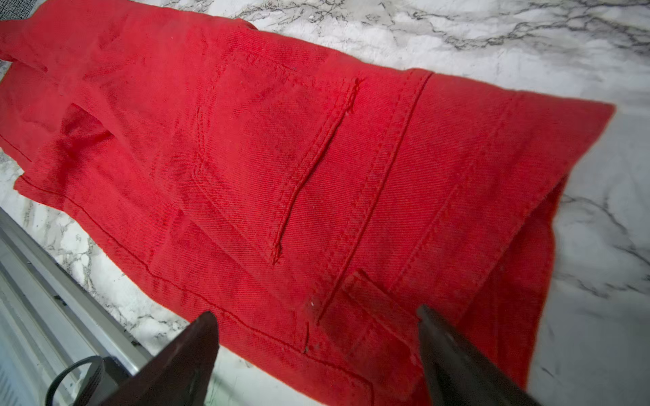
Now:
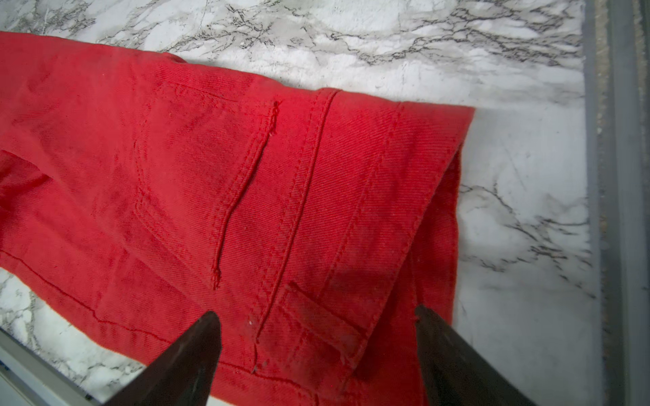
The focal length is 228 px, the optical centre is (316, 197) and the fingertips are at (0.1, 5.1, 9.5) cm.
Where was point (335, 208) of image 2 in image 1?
[418, 199]
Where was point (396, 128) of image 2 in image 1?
[510, 119]
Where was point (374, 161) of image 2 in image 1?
[475, 154]
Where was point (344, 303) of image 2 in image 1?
[419, 301]
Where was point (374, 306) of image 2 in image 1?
[454, 310]
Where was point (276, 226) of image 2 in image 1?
[347, 210]
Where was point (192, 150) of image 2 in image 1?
[262, 121]
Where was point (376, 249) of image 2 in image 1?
[463, 250]
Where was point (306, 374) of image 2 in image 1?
[372, 366]
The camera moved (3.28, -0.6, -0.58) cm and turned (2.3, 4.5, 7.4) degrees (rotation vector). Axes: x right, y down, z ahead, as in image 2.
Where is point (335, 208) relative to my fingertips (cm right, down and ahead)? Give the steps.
In image 1: (418, 199)
Lens distortion: small
With the camera's turn undone = (418, 199) rotated by (-2.3, -4.5, -7.4) degrees = (397, 196)
Parallax in x = 397 - 335 = 62 px
Pixels from centre = 397 - 316 = 81 px
Depth = (focal length × move right - pixels from centre × move ahead) / parallax = (228 × 3.28 - 81 × (-0.58)) / 62 = (747.84 - (-46.98)) / 62 = 794.82 / 62 = 12.8 cm
Right of the camera = (x - centre x) × depth / focal length = (335 - 316) × 12.8 / 228 = 1.1 cm
Down from the camera = (y - centre y) × depth / focal length = (208 - 197) × 12.8 / 228 = 0.6 cm
From the fingertips = (right, down, depth) - fingertips = (1.1, 0.6, 12.8) - (0.1, 5.1, 9.5) = (1.0, -4.5, 3.3) cm
Between the fingers? no
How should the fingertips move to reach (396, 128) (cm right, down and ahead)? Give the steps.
In image 1: (510, 119)
Lens distortion: small
With the camera's turn undone = (510, 119) rotated by (-2.3, -4.5, -7.4) degrees = (469, 112)
Parallax in x = 469 - 396 = 73 px
Pixels from centre = 469 - 316 = 153 px
Depth = (focal length × move right - pixels from centre × move ahead) / parallax = (228 × 3.28 - 153 × (-0.58)) / 73 = (747.84 - (-88.74)) / 73 = 836.58 / 73 = 11.5 cm
Right of the camera ≈ 4.1 cm
Down from the camera ≈ -3.2 cm
From the fingertips = (right, down, depth) - fingertips = (4.1, -3.2, 11.5) - (0.1, 5.1, 9.5) = (4.0, -8.3, 2.0) cm
Between the fingers? no
